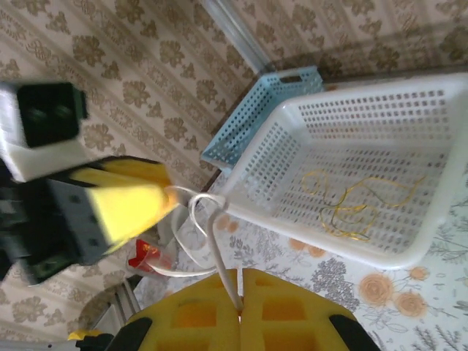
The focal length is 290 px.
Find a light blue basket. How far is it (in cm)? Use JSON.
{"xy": [276, 87], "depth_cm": 77.8}
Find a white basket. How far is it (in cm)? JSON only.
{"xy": [400, 131], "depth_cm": 44.4}
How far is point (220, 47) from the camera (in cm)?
80.0
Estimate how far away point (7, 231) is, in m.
0.168
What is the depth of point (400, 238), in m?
0.376
